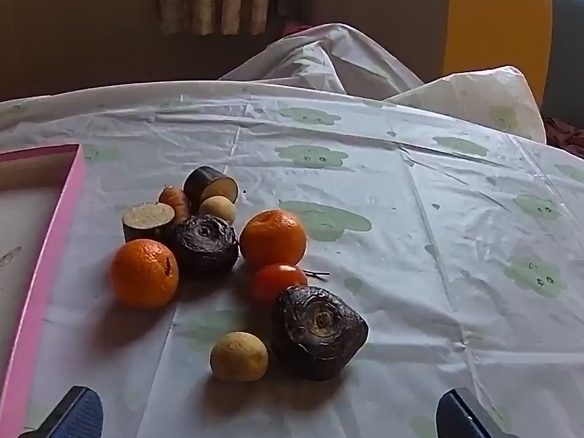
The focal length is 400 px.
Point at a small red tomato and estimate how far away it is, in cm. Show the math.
Position in the image: (277, 281)
Edges: (251, 293), (297, 268)
Span in pixels = sqrt((297 - 251)^2 + (293 - 268)^2) = 52 px
True span ≈ 2.8 cm
Depth = focal length * true span / span in pixels = 400 * 2.8 / 52 = 21.5 cm
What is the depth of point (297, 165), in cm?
35.1
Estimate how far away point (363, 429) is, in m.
0.175
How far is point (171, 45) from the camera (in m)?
1.137
